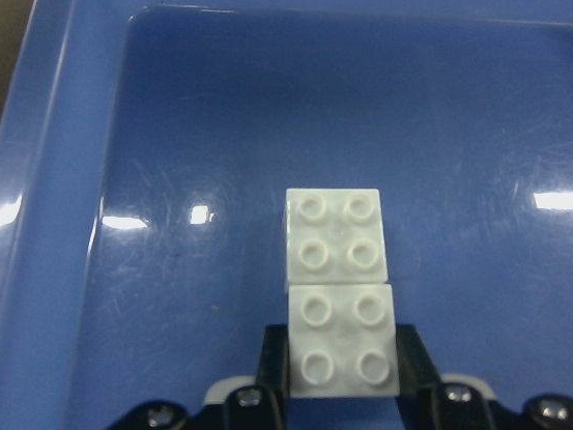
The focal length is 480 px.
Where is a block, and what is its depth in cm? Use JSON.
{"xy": [342, 354], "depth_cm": 14.2}
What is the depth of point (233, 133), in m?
0.19
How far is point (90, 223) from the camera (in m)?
0.17
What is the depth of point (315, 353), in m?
0.14
